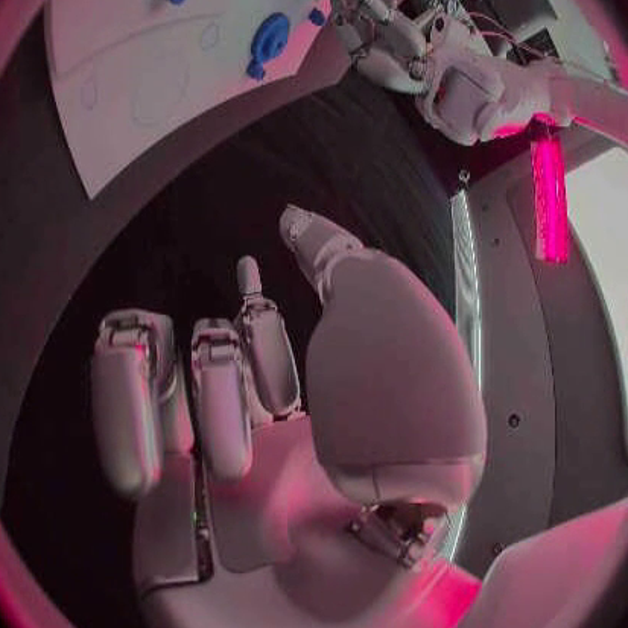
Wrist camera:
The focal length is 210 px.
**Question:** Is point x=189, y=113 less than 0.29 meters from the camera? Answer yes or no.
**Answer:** Yes.

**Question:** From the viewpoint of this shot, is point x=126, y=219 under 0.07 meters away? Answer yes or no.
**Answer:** No.

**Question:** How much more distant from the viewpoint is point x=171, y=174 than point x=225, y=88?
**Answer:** 0.038 meters.

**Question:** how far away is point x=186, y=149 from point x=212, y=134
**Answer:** 0.054 meters.

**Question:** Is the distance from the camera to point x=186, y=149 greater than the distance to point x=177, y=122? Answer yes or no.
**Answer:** Yes.

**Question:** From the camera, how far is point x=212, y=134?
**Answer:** 0.243 meters.

